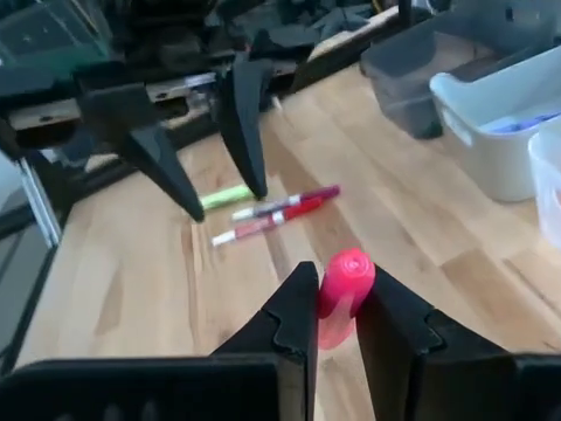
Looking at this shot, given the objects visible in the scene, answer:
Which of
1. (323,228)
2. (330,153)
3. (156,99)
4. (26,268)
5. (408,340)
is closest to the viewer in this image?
(408,340)

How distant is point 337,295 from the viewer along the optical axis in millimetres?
83

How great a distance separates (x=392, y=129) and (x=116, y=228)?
42.5 cm

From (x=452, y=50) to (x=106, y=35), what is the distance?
18.94 inches

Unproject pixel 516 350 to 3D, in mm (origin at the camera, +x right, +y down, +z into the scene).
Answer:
(158, 94, 243)

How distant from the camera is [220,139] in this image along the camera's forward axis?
2.191ft

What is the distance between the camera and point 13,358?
0.455 m

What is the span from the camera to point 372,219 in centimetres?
38.5

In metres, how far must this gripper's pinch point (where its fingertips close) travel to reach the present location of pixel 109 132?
0.153

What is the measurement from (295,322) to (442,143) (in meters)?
0.415

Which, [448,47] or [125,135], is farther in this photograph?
[448,47]

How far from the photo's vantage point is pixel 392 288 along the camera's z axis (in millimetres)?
84

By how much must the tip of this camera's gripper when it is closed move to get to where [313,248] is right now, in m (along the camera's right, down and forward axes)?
(0.018, 0.020, 0.281)

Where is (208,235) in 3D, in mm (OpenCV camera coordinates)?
(-88, 31, 477)

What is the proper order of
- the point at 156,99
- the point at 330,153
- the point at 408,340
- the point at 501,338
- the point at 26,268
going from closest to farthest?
1. the point at 408,340
2. the point at 156,99
3. the point at 501,338
4. the point at 330,153
5. the point at 26,268

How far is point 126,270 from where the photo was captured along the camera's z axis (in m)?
0.493

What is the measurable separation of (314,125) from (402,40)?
0.168 meters

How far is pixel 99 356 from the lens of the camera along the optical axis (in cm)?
40.0

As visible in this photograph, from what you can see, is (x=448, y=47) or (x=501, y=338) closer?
(x=501, y=338)

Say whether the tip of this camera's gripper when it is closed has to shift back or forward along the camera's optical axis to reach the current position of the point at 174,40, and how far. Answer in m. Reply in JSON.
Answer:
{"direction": "forward", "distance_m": 0.096}

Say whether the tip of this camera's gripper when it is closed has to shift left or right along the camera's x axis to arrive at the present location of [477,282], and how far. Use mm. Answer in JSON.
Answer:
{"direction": "right", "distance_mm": 138}

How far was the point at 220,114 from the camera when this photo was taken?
9.66 inches

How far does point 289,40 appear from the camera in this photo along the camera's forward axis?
0.236 meters

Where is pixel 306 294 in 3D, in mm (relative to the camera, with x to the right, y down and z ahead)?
(6, 18, 82)

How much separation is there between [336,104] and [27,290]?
529 millimetres

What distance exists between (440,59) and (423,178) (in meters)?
0.228

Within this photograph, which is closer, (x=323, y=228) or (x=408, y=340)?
(x=408, y=340)
